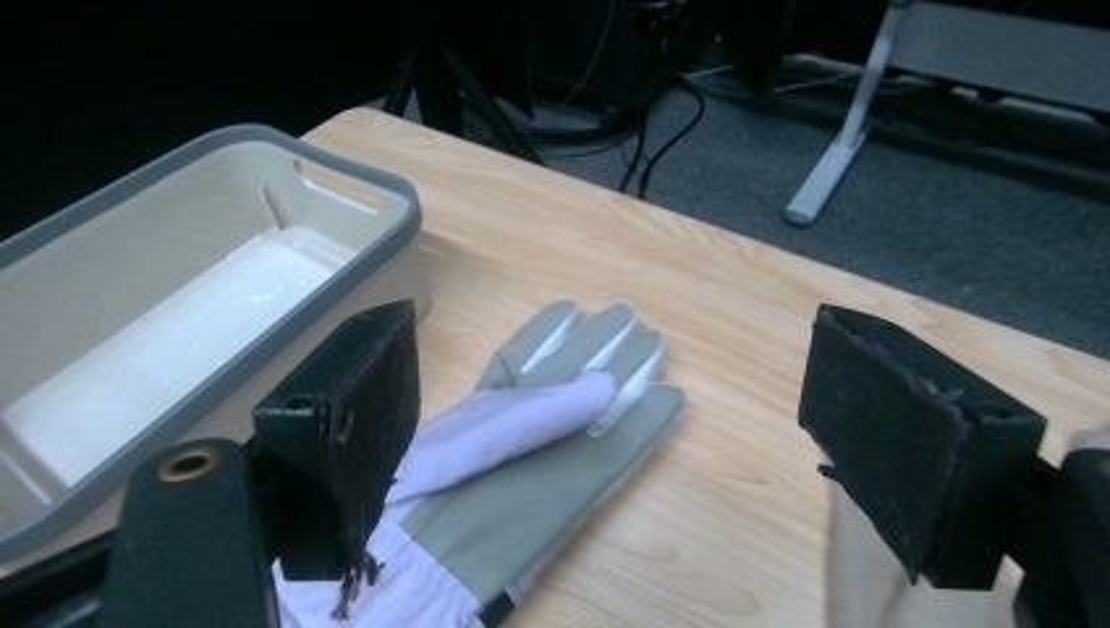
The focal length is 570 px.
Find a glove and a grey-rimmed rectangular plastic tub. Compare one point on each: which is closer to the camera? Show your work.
Glove: pixel (519, 461), depth ≈ 29.0 cm
Grey-rimmed rectangular plastic tub: pixel (179, 286), depth ≈ 41.7 cm
Depths: 29.0 < 41.7
Answer: glove
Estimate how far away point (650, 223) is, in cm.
45.8
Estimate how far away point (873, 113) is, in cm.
168.7
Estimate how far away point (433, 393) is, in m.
0.354
